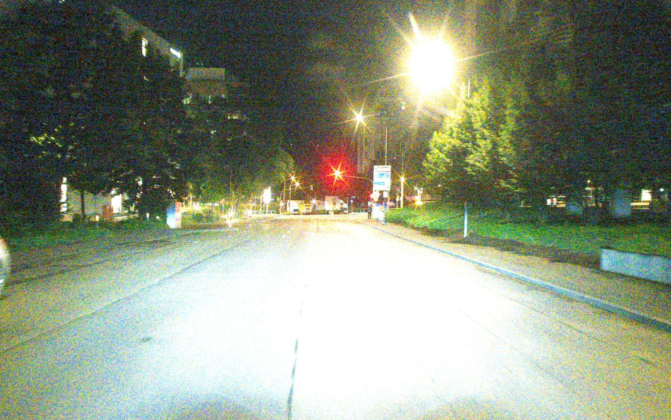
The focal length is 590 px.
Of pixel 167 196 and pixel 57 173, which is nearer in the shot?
pixel 57 173

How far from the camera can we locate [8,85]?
1400 centimetres

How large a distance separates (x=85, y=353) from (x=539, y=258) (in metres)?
14.8

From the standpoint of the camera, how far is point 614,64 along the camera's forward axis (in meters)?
14.5

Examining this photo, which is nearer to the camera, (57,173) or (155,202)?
(57,173)

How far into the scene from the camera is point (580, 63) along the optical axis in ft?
50.7

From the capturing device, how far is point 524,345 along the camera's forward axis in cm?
676

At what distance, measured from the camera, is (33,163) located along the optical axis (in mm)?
23055

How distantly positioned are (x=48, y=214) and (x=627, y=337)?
19.1 meters

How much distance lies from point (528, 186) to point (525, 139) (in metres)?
3.14

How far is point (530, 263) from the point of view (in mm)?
16088

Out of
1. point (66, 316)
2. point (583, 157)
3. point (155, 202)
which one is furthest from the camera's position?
point (155, 202)

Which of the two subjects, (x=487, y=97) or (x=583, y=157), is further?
(x=487, y=97)

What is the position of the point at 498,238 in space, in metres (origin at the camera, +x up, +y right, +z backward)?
(-1.18, 7.14, -25.92)

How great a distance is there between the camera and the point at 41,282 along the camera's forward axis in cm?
1163

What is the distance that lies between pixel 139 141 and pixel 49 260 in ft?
39.5

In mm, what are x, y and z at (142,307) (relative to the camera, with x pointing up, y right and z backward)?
(-1382, -2862, -8774)

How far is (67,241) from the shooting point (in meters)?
20.8

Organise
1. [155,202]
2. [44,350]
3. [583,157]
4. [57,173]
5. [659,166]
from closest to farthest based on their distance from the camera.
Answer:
[44,350], [659,166], [583,157], [57,173], [155,202]

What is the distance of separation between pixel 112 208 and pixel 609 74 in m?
53.1

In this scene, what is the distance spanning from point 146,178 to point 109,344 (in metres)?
28.7

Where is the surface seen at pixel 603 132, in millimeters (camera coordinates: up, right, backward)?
(1884, 6839, -15038)

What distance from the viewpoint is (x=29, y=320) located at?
25.2ft
